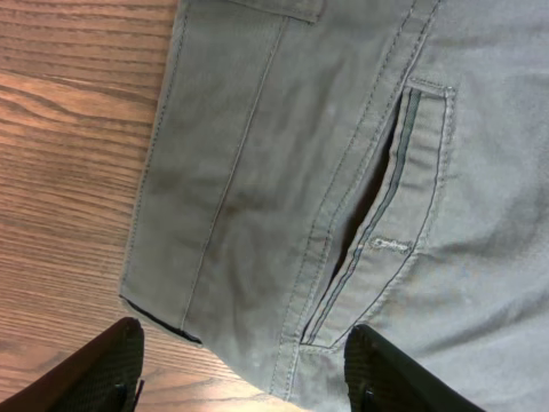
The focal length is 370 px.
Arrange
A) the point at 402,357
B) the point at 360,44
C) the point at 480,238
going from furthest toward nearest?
the point at 480,238 > the point at 360,44 > the point at 402,357

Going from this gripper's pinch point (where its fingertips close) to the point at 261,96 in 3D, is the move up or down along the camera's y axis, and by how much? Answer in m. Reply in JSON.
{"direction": "up", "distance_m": 0.082}

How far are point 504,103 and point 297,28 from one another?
94mm

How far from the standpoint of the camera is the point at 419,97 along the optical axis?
162 mm

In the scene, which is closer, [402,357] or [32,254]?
[402,357]

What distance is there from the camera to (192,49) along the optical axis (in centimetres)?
15.5

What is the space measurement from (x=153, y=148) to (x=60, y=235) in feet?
0.240

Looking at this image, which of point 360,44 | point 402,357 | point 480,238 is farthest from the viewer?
point 480,238

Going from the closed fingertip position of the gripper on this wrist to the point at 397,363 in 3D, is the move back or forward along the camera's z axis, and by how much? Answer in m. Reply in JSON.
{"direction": "back", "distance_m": 0.023}

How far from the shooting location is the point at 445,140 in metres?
0.168

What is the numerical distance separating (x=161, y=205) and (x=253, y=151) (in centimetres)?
5.3

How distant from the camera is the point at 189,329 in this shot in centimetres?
20.6

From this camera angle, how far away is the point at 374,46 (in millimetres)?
156

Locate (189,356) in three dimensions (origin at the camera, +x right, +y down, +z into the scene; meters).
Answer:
(-0.052, 0.091, 0.221)

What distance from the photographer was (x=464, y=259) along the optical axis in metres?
0.182

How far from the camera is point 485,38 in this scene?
0.155 metres

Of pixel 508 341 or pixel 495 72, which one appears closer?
pixel 495 72

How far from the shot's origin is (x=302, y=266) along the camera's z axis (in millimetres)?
183

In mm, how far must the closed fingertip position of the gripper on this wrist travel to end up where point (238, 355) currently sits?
125

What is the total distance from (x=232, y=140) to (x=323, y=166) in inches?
1.70

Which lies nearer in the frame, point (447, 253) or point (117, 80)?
point (117, 80)

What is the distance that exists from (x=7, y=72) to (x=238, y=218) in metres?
0.123

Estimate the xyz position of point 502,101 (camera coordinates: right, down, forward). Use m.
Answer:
(0.096, -0.044, 0.164)

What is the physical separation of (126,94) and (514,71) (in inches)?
6.50

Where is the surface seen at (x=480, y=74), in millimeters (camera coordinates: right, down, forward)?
(85, -54, 160)

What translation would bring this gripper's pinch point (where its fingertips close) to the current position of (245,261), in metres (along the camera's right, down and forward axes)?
(-0.007, -0.006, 0.092)

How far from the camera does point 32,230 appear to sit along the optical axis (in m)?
0.187
